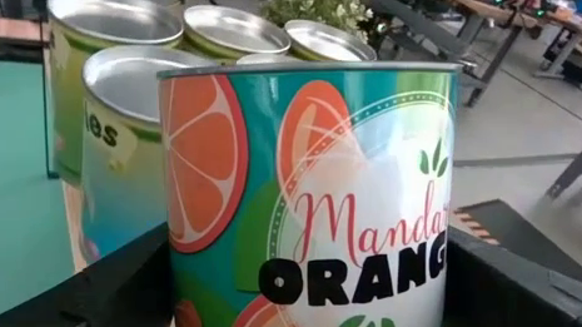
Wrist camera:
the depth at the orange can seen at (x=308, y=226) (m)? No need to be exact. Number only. 0.07
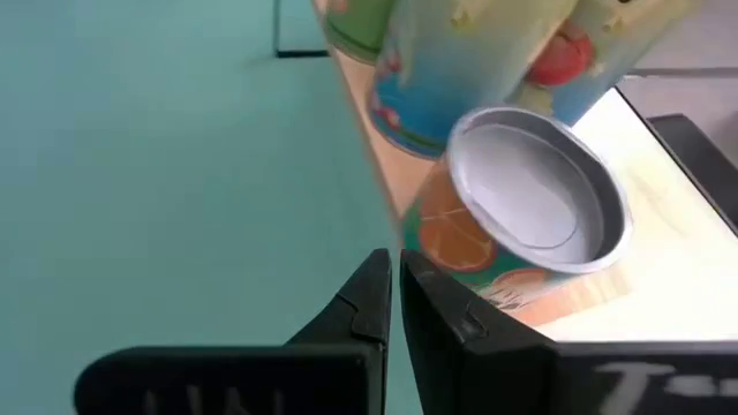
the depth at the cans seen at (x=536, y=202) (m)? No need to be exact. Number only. 0.13
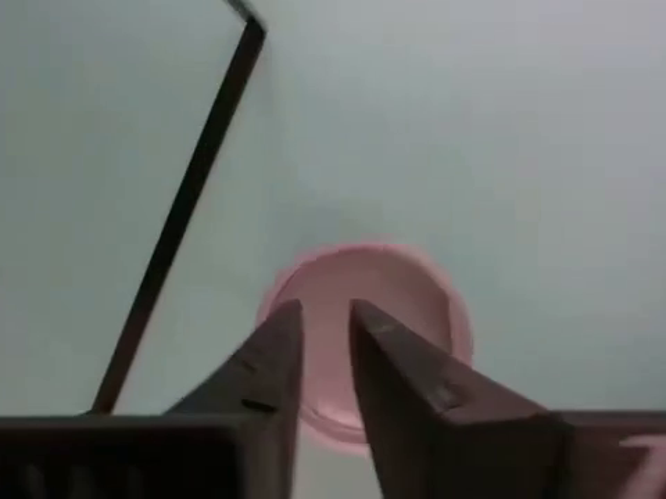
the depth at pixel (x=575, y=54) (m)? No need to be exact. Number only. 0.17
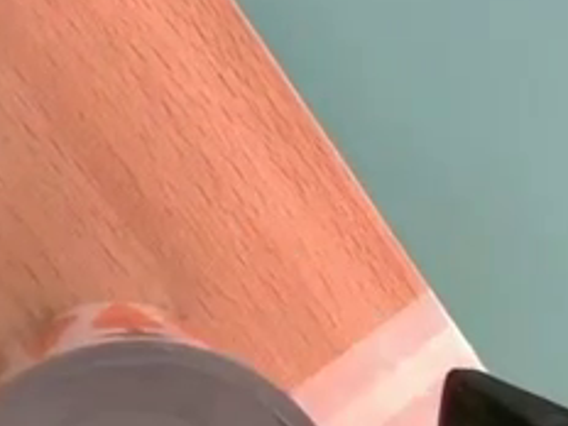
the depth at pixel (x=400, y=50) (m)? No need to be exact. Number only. 0.33
